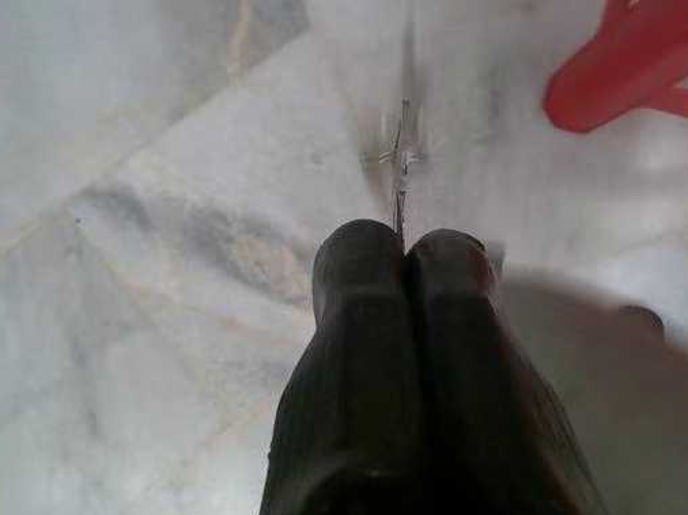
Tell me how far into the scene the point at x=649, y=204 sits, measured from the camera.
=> Roughly 0.616 m from the viewpoint.
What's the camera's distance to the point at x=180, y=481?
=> Its depth is about 0.625 m.
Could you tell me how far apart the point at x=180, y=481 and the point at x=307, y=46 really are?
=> approx 0.513 m
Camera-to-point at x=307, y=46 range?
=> The camera is 0.624 m from the point at x=307, y=46.
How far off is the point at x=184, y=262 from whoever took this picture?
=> Its depth is about 0.628 m.
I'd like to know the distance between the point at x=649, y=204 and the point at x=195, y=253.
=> Best guess: 0.523 m.
